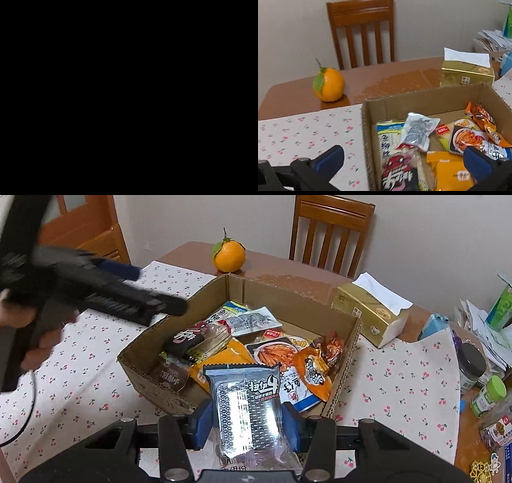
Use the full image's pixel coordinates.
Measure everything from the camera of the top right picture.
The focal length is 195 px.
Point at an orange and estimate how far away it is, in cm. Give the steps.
Position in the image: (329, 88)
Endpoints: (326, 102), (331, 67)
Size in pixels = √((331 - 326)² + (102 - 67)²) = 35 px
True size ≈ 8.1 cm
Depth = focal length · true size / size in pixels = 195 · 8.1 / 35 = 45.1 cm
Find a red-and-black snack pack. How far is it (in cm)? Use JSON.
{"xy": [398, 177], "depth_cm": 24.1}
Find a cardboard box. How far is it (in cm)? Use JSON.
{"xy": [507, 117], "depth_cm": 31.9}
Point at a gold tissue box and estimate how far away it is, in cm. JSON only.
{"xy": [466, 72], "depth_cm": 44.2}
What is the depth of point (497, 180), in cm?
7.3
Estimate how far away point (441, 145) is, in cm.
31.4
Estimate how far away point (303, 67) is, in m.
1.16
